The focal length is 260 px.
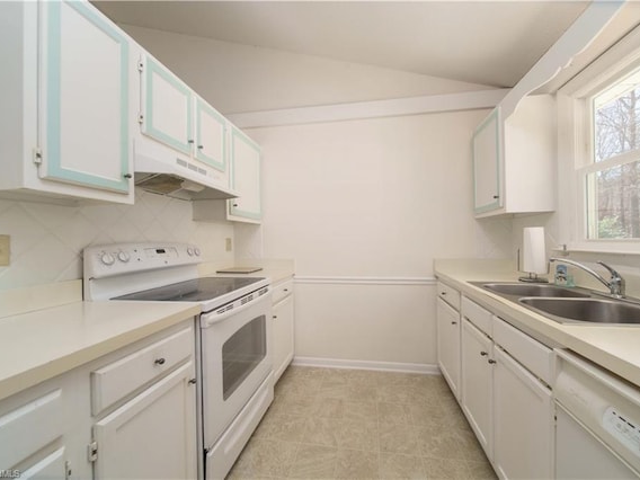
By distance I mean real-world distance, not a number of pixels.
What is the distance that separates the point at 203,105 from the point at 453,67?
1919mm

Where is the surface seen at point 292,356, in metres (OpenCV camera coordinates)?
(-0.25, 1.08, 2.41)

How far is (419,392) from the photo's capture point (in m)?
1.95

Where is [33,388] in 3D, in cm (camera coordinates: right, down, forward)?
(-65, 34, 62)

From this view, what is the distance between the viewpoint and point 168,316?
0.98 m

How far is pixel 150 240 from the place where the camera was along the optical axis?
1.67m

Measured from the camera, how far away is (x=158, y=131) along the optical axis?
1350 millimetres

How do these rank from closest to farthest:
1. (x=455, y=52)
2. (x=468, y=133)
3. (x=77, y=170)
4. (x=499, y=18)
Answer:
(x=77, y=170) → (x=499, y=18) → (x=455, y=52) → (x=468, y=133)

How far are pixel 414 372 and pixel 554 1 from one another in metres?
2.63

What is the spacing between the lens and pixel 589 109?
4.73 ft

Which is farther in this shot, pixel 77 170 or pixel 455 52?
pixel 455 52

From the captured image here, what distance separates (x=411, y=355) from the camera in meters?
2.26

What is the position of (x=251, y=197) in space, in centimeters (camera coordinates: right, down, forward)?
(-60, -38, 233)

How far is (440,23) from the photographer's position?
1628 mm

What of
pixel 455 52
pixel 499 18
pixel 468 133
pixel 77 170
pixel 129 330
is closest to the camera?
pixel 129 330

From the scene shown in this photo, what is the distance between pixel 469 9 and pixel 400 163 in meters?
1.08

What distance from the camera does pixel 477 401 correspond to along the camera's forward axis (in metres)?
1.37

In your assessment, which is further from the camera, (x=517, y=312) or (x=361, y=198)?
(x=361, y=198)

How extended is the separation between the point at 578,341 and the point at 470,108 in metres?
2.14

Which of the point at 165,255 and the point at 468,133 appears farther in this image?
the point at 468,133

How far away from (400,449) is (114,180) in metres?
1.97

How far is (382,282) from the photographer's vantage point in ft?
7.65

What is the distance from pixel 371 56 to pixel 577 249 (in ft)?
6.74
